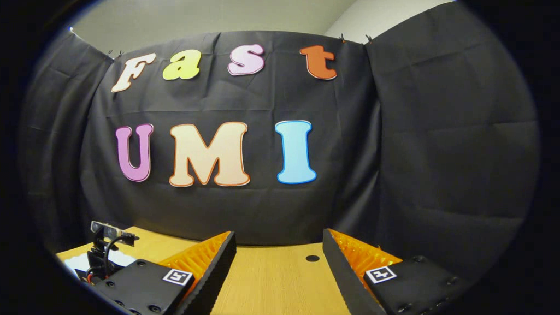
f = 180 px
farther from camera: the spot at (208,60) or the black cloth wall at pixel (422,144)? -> spot at (208,60)
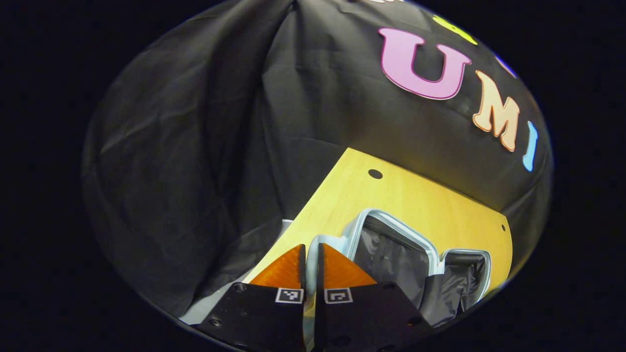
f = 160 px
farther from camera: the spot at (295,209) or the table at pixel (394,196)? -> spot at (295,209)
